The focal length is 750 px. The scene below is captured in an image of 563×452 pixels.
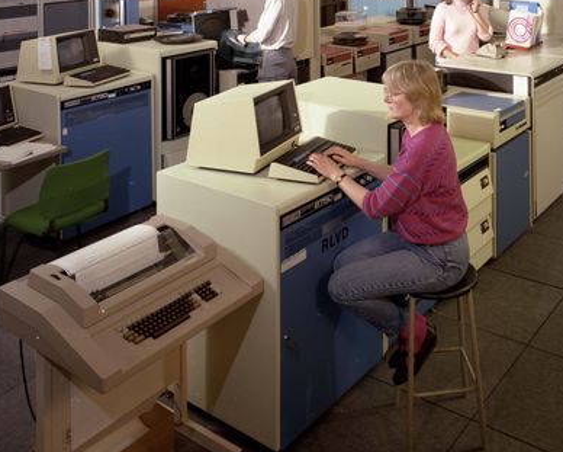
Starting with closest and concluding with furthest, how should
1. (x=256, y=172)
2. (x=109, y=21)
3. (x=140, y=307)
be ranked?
(x=140, y=307)
(x=256, y=172)
(x=109, y=21)

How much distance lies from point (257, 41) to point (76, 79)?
1.43 m

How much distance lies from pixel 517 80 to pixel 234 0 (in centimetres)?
287

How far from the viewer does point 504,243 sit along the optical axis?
172 inches

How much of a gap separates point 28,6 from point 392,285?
19.1ft

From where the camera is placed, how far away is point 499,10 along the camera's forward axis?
584cm

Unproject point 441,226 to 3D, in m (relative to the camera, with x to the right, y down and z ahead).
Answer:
(0.57, 0.00, 2.64)

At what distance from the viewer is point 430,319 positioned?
3.72 metres

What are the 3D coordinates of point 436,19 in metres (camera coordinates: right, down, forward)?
(1.11, -1.48, 5.35)

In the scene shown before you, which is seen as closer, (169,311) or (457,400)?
(169,311)

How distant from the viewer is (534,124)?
455 centimetres

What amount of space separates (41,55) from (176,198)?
7.96 ft

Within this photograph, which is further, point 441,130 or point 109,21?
point 109,21

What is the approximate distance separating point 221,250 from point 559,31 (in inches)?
167

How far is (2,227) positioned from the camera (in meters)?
4.71

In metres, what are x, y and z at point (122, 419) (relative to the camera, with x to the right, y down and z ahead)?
(-0.53, 0.65, 2.58)

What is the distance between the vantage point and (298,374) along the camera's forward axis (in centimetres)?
280

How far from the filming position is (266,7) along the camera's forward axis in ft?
18.3

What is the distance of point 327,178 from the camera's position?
2.71 m

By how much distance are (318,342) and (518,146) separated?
2.13m

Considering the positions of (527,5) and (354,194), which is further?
(527,5)

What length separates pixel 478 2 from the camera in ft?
17.5

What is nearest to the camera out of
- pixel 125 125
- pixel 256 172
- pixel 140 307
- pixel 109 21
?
pixel 140 307
